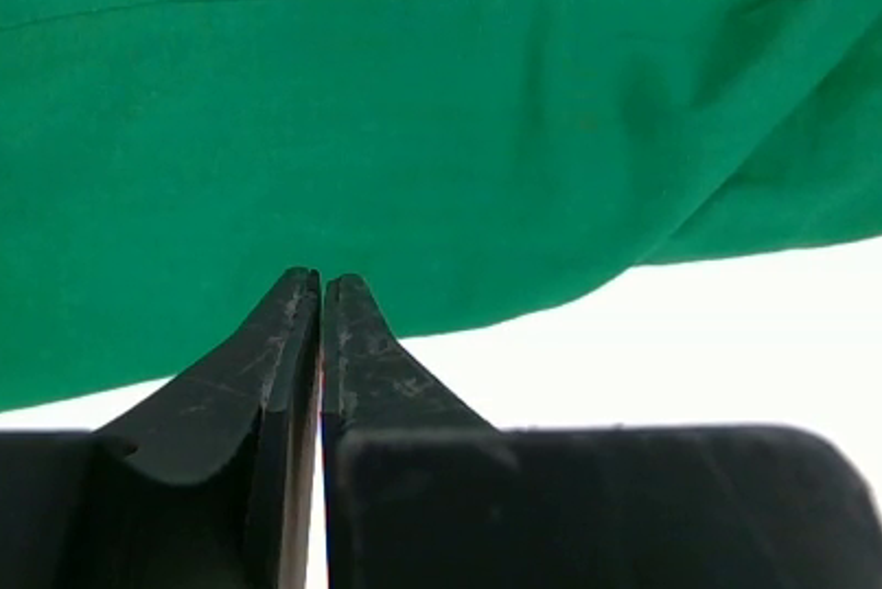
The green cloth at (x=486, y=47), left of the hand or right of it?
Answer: right
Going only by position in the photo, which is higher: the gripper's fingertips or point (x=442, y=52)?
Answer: point (x=442, y=52)
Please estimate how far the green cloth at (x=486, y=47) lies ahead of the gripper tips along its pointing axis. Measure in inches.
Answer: ~4.1 in
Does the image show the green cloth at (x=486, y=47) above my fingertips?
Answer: yes
